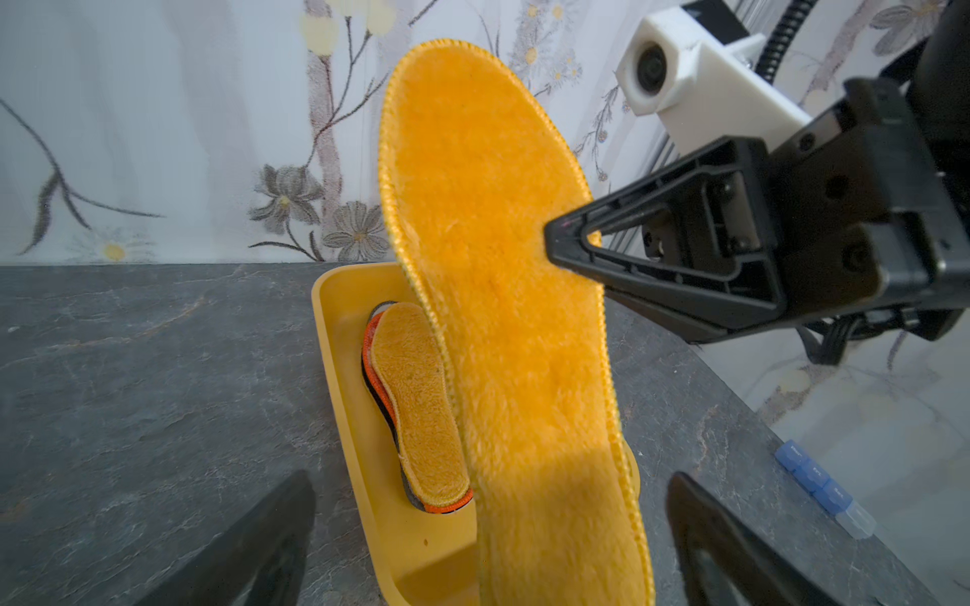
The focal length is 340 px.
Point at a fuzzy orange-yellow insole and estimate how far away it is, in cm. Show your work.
Location: (480, 169)
Edge pixels: (437, 339), (603, 312)
Size in the image = √((603 - 437)² + (339 - 312)²) = 168 px
True size ≈ 6.1 cm
Depth = focal length × true size / size in the image = 340 × 6.1 / 168 = 12.3 cm
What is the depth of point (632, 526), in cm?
10.5
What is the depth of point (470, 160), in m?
0.132
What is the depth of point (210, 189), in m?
0.424
